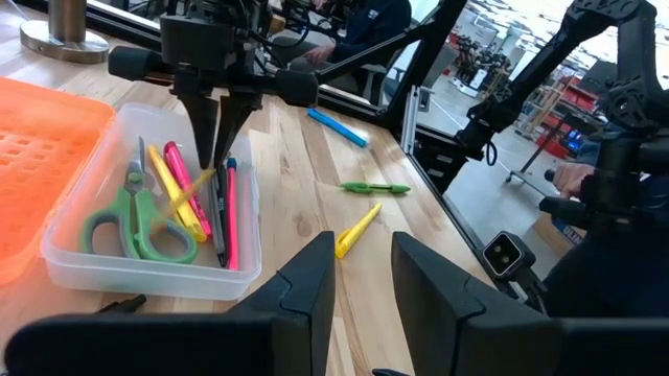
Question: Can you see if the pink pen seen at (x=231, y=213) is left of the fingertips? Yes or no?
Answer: yes

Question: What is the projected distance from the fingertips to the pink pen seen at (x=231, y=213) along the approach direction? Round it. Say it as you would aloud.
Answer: eight inches

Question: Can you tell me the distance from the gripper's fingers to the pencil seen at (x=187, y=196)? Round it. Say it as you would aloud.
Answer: ten inches

